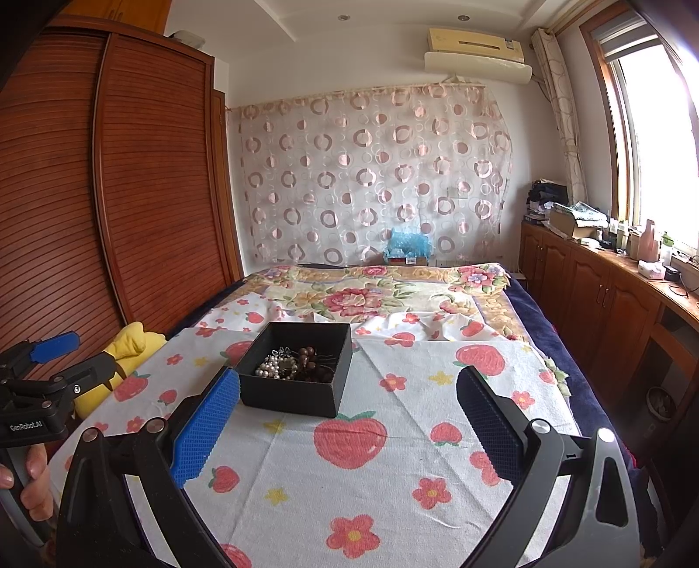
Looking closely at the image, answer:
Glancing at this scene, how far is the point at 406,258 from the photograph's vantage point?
6.599 ft

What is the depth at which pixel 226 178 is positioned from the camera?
2060mm

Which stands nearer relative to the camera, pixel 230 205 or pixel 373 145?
pixel 373 145

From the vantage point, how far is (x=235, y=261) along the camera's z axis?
7.618ft

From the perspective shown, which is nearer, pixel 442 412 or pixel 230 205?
pixel 442 412

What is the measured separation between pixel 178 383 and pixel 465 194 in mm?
2138

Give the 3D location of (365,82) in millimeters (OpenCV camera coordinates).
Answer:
(138, -1705, 1665)

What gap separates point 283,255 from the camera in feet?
7.725

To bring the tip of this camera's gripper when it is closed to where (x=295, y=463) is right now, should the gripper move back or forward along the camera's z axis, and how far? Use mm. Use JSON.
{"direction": "forward", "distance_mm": 106}

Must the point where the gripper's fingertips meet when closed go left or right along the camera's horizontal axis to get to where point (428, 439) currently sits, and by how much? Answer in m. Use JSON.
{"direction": "right", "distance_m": 0.085}

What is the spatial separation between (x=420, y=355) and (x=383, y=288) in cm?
94.2

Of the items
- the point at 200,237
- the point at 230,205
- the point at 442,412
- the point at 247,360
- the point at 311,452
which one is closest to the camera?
the point at 311,452

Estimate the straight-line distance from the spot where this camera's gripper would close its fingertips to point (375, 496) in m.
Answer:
0.165

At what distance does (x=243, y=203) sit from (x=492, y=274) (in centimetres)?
208.1

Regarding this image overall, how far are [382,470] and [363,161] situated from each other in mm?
2098

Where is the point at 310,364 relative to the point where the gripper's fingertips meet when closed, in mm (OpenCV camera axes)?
(-49, 51, 202)

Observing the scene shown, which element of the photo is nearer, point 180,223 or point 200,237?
point 180,223

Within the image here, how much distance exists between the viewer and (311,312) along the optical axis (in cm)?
115.1

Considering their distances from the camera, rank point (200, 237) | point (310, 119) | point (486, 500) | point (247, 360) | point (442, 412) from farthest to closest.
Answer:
1. point (310, 119)
2. point (200, 237)
3. point (247, 360)
4. point (442, 412)
5. point (486, 500)

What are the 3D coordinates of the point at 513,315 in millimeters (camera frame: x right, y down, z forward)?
(682, 85, 963)

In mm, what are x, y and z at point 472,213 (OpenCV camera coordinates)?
(981, -640, 1908)

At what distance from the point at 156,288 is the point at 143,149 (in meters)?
0.589

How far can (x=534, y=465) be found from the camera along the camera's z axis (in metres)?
0.045

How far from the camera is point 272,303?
117.3 centimetres

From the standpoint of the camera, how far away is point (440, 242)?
6.764ft

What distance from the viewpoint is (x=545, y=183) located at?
151.8cm

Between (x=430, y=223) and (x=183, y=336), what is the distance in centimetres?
196.9
